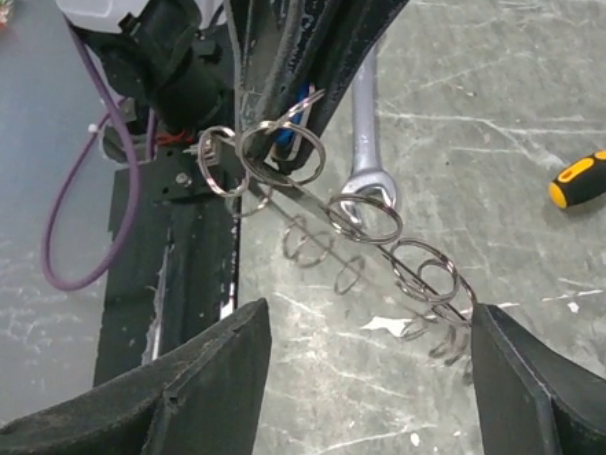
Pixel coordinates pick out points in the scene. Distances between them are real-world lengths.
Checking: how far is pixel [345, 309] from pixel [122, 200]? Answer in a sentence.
My estimate is 248 millimeters.
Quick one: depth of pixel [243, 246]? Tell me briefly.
About 515 millimeters from the camera.
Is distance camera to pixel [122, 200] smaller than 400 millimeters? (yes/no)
no
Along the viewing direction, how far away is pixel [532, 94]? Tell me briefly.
Roughly 479 millimeters from the viewpoint.
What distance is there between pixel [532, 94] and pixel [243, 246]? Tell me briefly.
274 millimeters
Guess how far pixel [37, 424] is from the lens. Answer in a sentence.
It's 82 millimeters away.
